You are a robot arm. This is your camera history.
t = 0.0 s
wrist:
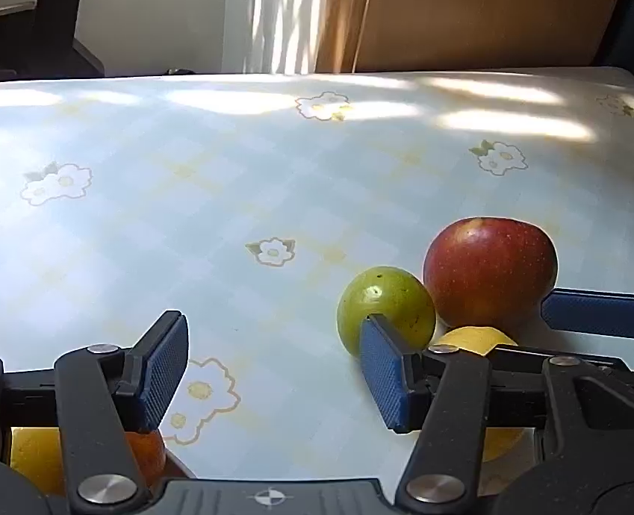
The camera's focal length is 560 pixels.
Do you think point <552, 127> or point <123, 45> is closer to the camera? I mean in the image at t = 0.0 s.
Point <552, 127>

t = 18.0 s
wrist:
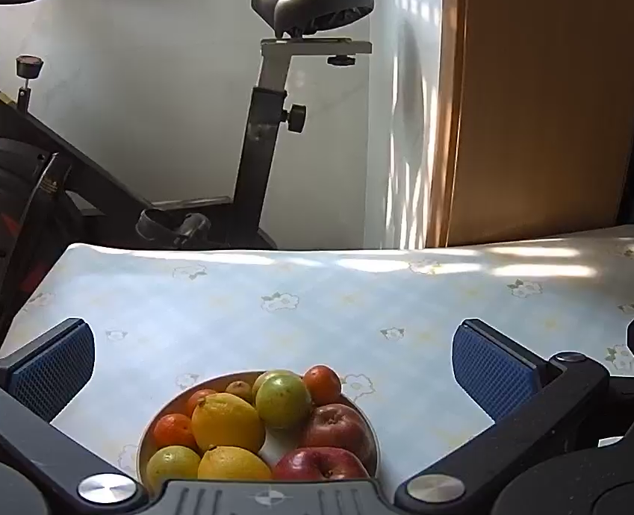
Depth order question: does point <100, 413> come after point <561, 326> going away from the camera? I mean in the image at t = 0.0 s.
Nope

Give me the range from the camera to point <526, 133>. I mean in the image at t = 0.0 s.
42.4 cm

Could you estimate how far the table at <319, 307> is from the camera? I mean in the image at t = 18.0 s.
65.2 cm

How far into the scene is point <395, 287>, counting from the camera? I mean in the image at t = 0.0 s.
24.8 cm

